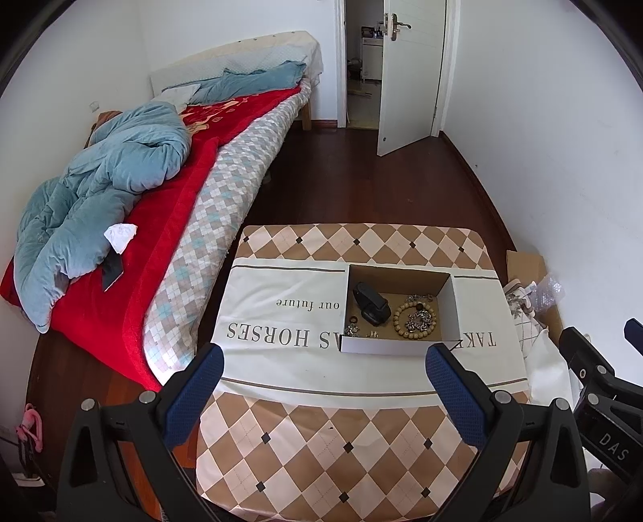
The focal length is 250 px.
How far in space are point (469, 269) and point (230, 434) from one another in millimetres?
547

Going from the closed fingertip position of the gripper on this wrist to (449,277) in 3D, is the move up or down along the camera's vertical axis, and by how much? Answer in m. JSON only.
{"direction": "up", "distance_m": 0.026}

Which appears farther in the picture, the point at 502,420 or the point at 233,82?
the point at 233,82

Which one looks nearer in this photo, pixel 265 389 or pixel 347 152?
pixel 265 389

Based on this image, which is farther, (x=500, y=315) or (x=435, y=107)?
(x=435, y=107)

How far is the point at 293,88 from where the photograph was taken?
1.28 m

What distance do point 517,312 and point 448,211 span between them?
0.78 m

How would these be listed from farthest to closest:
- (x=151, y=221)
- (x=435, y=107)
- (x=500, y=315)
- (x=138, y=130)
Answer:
(x=435, y=107) → (x=138, y=130) → (x=151, y=221) → (x=500, y=315)

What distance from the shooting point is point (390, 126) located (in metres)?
1.46

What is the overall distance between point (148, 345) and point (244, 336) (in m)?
0.20

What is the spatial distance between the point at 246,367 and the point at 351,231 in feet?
1.15

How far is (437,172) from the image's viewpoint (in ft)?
4.90

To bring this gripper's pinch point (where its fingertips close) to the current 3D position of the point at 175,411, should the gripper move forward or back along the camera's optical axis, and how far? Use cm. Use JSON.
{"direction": "back", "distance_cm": 6.8}

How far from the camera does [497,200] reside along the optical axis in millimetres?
1126

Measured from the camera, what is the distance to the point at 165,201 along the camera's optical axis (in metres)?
0.56

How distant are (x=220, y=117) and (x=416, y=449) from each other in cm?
152.0

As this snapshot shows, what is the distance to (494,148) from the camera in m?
1.07

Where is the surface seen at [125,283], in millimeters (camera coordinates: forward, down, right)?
(401, 23, -421)

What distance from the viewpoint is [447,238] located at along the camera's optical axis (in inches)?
20.30

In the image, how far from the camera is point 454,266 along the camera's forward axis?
469 millimetres

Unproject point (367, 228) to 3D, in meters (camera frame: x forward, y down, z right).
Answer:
(0.537, -0.098, 0.098)

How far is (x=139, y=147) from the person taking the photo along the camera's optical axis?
1.746 feet

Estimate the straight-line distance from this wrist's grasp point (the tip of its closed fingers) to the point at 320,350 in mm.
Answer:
268

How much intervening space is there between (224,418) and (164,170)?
25.56 inches

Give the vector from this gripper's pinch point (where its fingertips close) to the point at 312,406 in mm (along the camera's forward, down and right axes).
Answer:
(197, 165, -17)

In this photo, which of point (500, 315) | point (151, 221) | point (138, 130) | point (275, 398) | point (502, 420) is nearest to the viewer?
point (502, 420)

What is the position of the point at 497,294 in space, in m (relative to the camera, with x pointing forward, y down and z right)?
(0.424, 0.046, 0.365)
